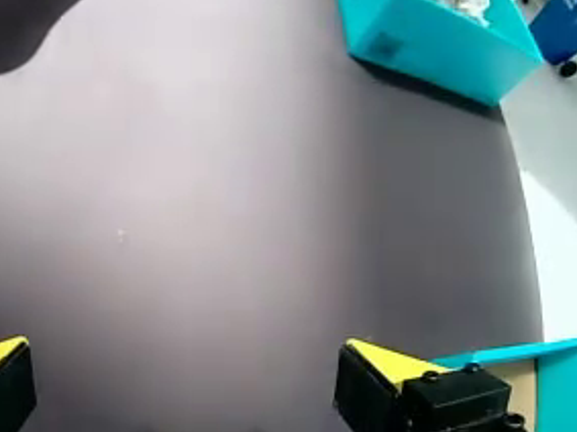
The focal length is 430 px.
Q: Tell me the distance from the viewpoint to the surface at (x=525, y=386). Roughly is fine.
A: I'd say 489 mm.
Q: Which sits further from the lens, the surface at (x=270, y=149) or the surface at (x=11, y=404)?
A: My answer is the surface at (x=270, y=149).
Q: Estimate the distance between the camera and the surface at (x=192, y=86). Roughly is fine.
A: Roughly 458 mm.
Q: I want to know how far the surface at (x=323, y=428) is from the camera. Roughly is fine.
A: Roughly 384 mm from the viewpoint.
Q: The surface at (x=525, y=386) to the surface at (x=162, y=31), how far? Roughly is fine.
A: About 659 mm.
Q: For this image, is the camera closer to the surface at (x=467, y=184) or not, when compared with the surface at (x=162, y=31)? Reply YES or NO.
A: NO
